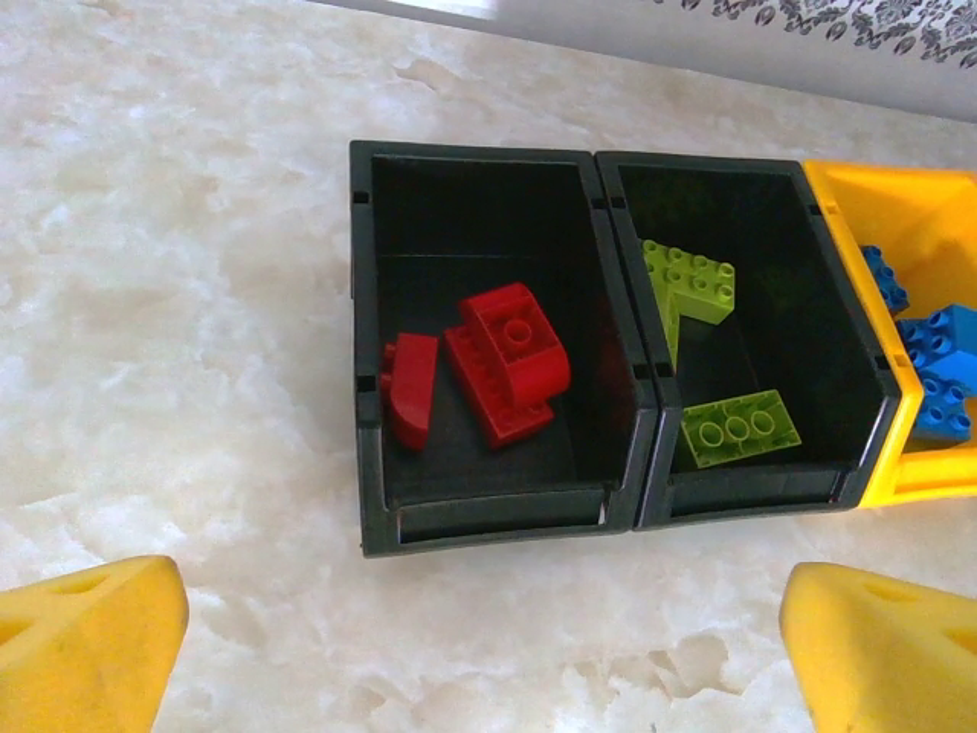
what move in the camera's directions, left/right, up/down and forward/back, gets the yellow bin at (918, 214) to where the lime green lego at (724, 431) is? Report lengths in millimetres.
139 millimetres to the left, 125 millimetres down, 51 millimetres back
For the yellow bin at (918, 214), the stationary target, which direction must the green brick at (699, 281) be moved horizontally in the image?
right
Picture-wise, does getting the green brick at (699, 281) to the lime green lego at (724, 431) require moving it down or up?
down
